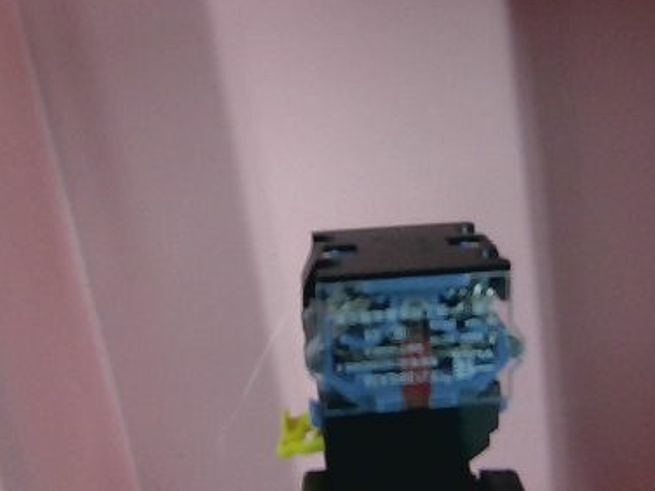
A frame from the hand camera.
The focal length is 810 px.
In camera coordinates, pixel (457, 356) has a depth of 13.0 cm.
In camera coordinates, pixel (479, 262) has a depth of 13.1 cm.
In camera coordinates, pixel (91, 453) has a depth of 25.5 cm.
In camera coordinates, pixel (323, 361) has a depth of 13.2 cm.
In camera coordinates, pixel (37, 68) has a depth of 25.3 cm.
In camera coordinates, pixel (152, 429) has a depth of 28.8 cm.
